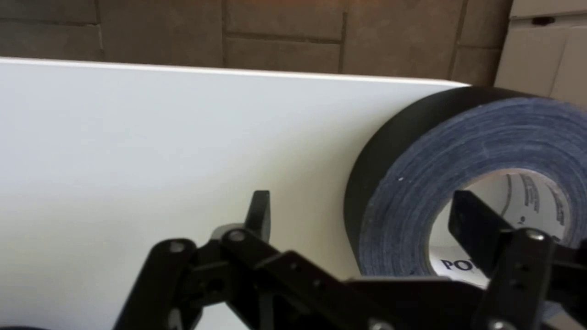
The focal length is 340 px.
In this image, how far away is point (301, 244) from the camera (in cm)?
25.0

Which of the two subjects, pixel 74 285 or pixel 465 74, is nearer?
pixel 74 285

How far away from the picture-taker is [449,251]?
0.25m

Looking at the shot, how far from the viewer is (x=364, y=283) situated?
9.3 centimetres

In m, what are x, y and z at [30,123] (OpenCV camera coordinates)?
(-0.166, -0.027, 0.210)

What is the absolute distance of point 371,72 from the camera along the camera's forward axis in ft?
3.31

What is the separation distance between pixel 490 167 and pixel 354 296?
138mm

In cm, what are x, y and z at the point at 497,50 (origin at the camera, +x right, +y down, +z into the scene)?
(61.0, -35.3, 102.0)

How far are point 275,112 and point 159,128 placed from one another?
75 mm

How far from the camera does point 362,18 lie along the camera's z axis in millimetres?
948

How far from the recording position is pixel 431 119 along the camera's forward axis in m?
0.18

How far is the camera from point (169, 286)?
0.296 ft

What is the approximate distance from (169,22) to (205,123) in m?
0.81

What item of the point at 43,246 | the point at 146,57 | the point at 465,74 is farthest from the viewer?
the point at 465,74

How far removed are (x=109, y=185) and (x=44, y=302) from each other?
11.3 centimetres

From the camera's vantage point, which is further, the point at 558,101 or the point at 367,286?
the point at 558,101

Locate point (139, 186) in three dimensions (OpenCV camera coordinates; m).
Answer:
(-0.106, 0.014, 0.227)

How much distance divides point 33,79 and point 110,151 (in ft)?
0.19

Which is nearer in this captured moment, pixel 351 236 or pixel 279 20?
pixel 351 236

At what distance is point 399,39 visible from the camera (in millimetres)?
983

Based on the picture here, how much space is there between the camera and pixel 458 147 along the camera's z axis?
0.17m

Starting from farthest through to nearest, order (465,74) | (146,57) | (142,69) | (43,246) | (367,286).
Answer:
(465,74), (146,57), (43,246), (142,69), (367,286)

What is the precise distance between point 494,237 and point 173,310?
0.373ft
